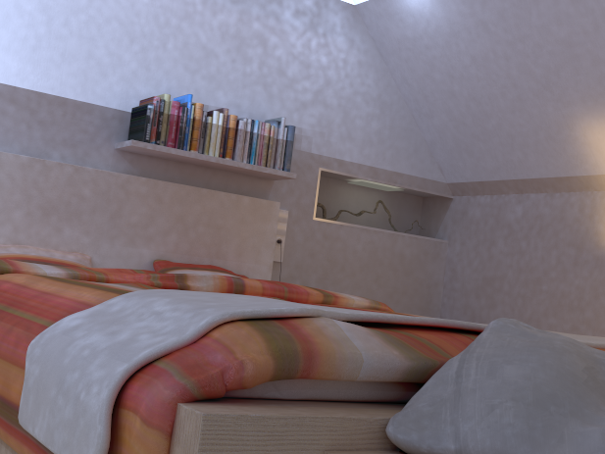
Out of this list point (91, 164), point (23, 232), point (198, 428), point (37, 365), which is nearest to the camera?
point (198, 428)

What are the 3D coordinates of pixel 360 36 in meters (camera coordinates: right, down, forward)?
(0.34, -1.10, 5.08)

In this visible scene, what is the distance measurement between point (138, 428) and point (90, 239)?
9.67ft

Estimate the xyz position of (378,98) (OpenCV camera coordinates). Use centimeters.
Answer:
(45, -76, 515)

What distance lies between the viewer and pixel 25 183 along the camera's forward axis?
3.97 metres

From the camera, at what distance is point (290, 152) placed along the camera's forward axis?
15.0ft

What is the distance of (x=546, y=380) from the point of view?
1.39 m

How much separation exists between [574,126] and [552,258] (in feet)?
2.48

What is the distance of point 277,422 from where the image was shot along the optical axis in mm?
1276

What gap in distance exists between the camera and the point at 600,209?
177 inches

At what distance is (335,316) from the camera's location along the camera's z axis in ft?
5.23

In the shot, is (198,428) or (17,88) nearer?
(198,428)

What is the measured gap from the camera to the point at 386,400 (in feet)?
5.11

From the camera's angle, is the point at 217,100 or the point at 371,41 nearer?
the point at 217,100

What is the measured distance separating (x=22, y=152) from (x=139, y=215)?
2.00ft

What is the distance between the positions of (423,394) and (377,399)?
0.45ft

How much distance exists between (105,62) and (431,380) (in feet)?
10.6

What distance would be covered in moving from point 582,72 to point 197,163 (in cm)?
194

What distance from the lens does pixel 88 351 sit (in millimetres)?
1537

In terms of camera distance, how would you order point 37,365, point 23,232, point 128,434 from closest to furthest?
point 128,434 → point 37,365 → point 23,232

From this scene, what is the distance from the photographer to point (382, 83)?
17.0 feet

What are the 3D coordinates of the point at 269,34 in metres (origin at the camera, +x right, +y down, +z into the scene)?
(-0.18, -1.04, 4.76)

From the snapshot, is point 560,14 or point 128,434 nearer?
point 128,434
